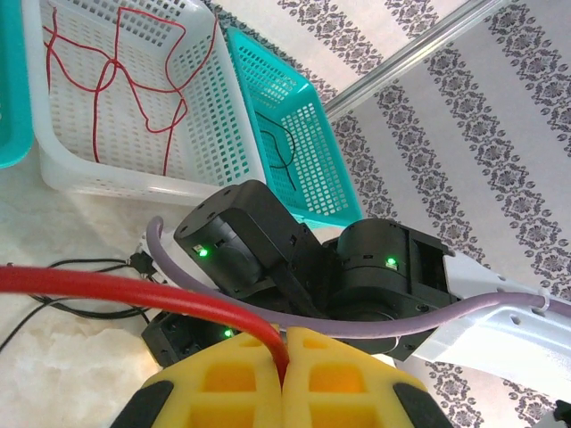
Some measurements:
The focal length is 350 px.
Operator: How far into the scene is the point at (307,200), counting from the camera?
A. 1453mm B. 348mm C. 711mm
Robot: C.
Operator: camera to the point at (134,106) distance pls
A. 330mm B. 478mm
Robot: B.
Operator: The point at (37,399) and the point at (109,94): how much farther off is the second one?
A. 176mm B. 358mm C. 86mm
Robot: A.
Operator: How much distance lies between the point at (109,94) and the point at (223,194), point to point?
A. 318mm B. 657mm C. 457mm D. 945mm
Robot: A.
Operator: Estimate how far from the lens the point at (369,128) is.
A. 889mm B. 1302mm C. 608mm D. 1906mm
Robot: A.
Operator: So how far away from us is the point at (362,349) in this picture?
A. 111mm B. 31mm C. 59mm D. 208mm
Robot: D.
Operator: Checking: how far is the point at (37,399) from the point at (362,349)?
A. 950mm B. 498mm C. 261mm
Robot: C.
